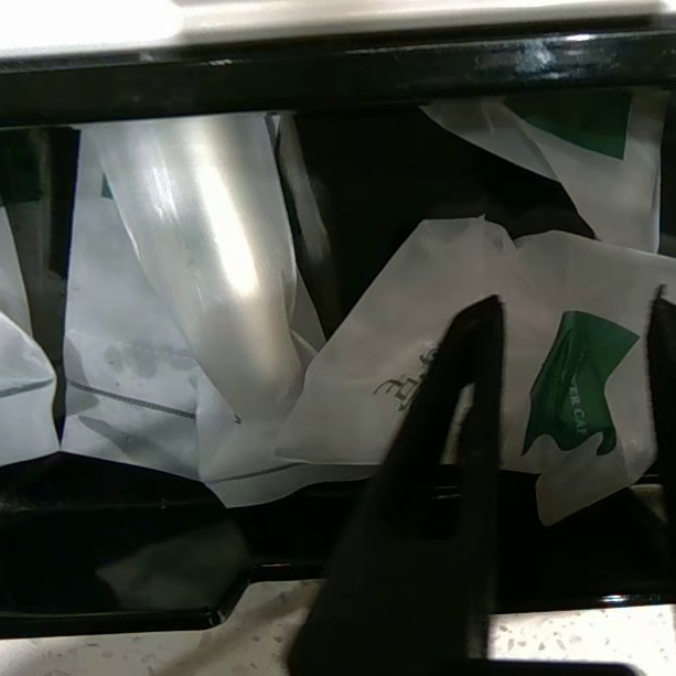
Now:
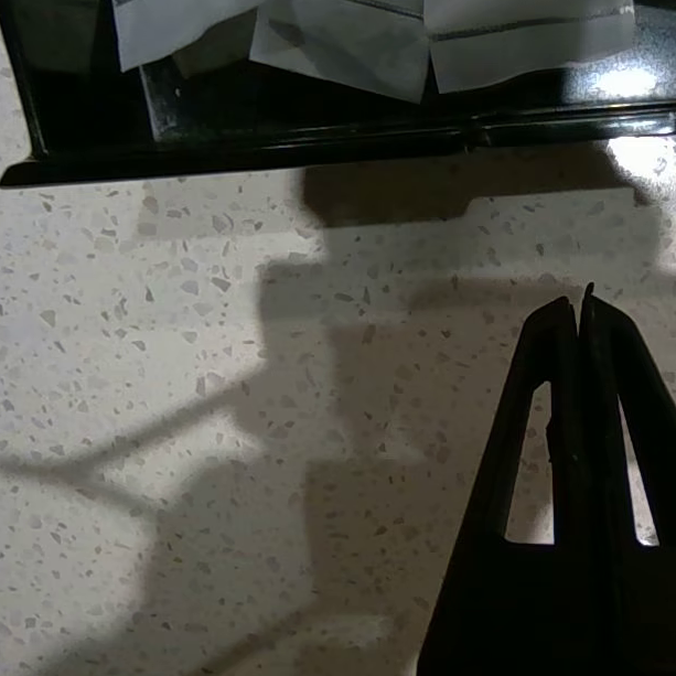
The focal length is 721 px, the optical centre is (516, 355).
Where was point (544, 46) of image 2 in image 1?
[320, 473]
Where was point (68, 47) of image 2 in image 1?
out of view
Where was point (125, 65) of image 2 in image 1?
out of view
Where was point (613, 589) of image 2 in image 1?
on the gripper
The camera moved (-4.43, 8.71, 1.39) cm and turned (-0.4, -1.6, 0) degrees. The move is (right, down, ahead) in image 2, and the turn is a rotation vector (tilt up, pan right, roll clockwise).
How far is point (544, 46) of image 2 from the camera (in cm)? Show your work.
Same point in image 1: (320, 473)
Lens distortion: small
Corrected for the turn = (320, 473) rotated by (0.4, 1.6, 0) degrees = (342, 467)
Shift in y = 467 - 46 = 421 px
Pixels from centre = 467 - 355 = 112 px
Depth = (focal length × move down - pixels from centre × move ahead) / shift = (721 × 8.71 - 112 × 1.39) / 421 = (6279.91 - 155.68) / 421 = 6124.23 / 421 = 14.5 cm
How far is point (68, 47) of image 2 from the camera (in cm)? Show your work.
Same point in image 1: out of view, so can't triangulate
Estimated depth ≈ 13.9 cm
